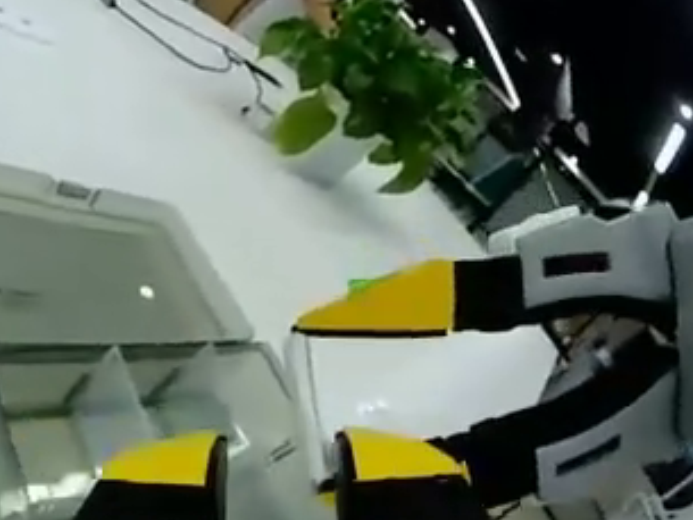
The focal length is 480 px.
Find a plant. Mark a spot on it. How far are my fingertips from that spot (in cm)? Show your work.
Where the fingertips would meet: pixel (291, 446), depth ≈ 11.6 cm
Plant: pixel (405, 98), depth ≈ 62.0 cm
Forward = object depth - fingertip depth = 62.0 - 11.6 = 50.4 cm
Right of the fingertips ≈ 16.9 cm
Down from the fingertips ≈ -22.6 cm
Total distance = √(forward² + right² + down²) = √(50.4² + 16.9² + (-22.6)²) = 57.8 cm
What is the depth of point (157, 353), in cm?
20.8
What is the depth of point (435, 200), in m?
1.680
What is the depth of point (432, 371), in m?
0.530
